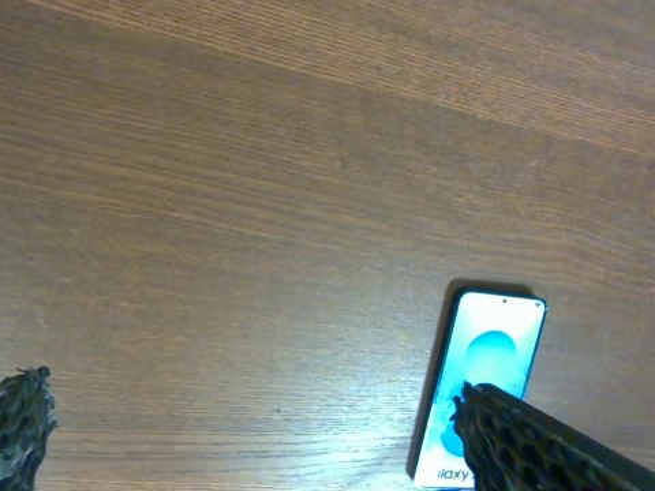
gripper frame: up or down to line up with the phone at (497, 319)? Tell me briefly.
Shift down.

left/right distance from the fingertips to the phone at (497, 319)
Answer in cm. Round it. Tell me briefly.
17 cm to the right, approximately.

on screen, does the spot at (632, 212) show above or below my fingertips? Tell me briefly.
In the photo, the spot at (632, 212) is above the fingertips.

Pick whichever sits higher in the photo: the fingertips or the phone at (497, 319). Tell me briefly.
In the photo, the phone at (497, 319) appears higher than the fingertips.

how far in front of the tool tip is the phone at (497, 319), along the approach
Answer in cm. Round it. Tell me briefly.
About 19 cm along the axis.

